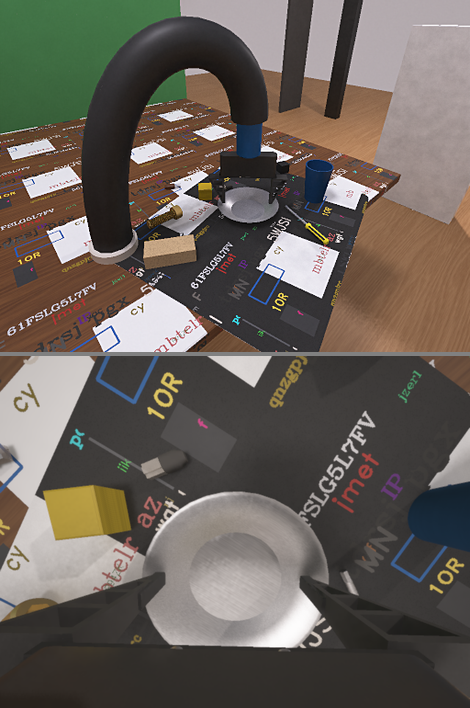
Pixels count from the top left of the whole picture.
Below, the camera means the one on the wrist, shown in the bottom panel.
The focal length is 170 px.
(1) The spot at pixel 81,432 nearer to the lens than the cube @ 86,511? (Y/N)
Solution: N.
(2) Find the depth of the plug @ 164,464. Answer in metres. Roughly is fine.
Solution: 0.13 metres.
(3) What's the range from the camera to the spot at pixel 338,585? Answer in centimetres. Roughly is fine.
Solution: 15 centimetres.
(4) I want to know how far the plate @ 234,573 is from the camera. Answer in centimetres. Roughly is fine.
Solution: 15 centimetres.
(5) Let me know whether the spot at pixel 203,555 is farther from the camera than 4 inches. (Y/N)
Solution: Y.
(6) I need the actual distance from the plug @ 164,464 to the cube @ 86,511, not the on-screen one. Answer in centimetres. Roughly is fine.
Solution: 6 centimetres.
